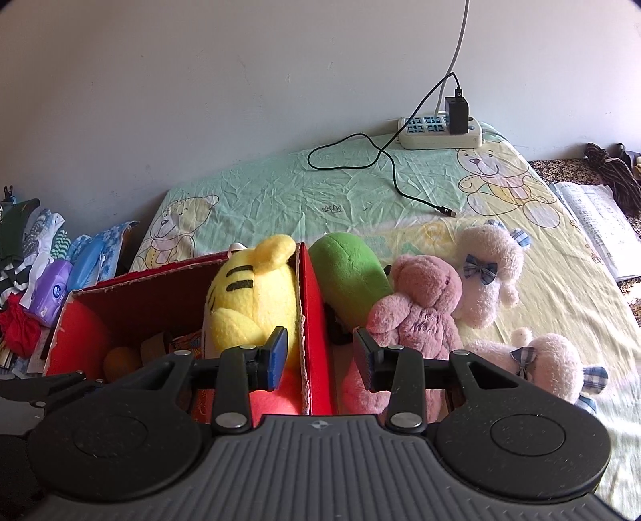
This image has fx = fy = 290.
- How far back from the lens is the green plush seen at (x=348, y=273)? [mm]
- From the lens, the green plush seen at (x=348, y=273) is about 294 millimeters away.
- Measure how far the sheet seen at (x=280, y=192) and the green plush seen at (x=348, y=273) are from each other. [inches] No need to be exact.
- The distance of the sheet seen at (x=280, y=192) from the green plush seen at (x=348, y=273) is about 11 inches.
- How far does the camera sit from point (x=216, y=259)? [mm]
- Seen from the camera, point (x=216, y=259) lies at a depth of 248 millimeters.
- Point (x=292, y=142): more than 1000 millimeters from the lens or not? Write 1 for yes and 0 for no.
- 0
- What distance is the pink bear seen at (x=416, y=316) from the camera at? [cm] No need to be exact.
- The z-distance from the camera to the pink bear seen at (x=416, y=316) is 25 centimeters.
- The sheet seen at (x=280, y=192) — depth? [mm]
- The z-distance from the camera to the sheet seen at (x=280, y=192) is 529 millimeters.
